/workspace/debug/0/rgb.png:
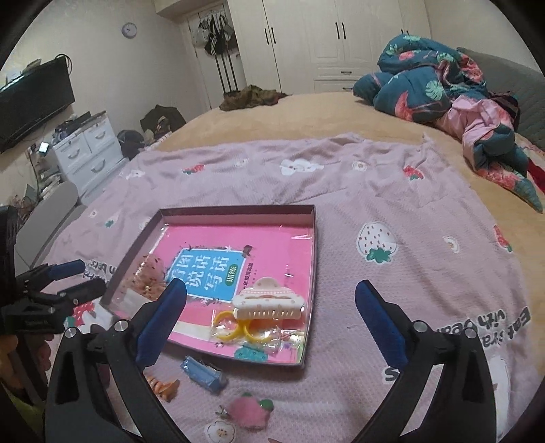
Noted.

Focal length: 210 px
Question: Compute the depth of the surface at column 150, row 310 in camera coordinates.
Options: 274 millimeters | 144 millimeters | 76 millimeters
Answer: 76 millimeters

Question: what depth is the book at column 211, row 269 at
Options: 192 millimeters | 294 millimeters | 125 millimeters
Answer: 294 millimeters

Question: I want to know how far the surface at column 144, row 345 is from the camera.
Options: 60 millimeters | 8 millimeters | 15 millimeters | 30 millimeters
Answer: 60 millimeters

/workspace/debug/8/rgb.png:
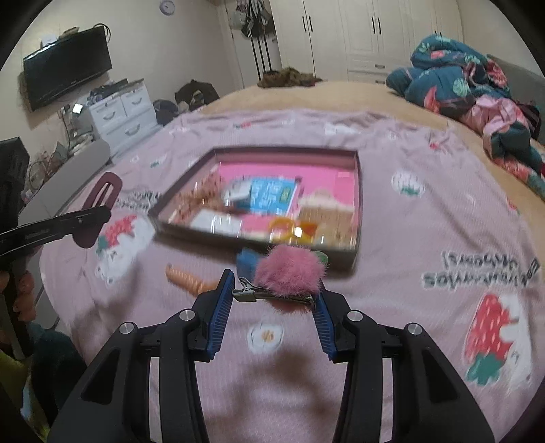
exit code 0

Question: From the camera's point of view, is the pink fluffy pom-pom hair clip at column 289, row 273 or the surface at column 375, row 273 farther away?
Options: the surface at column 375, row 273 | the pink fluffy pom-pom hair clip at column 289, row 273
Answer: the surface at column 375, row 273

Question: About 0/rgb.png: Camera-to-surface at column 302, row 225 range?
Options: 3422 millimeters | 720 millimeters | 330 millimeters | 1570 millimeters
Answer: 330 millimeters

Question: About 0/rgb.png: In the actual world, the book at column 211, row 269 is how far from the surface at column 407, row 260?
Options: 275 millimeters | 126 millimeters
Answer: 275 millimeters

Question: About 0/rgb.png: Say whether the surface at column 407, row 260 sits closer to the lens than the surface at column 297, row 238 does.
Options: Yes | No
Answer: Yes

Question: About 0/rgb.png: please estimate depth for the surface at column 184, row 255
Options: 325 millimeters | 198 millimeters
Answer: 325 millimeters

